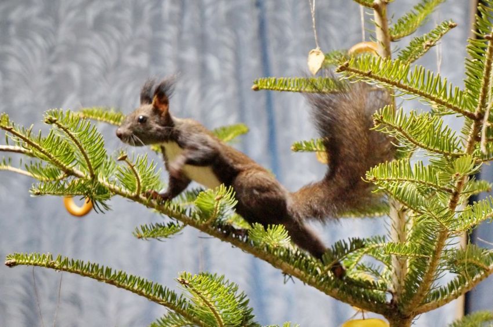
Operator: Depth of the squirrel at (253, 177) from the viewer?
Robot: 92.0 centimetres
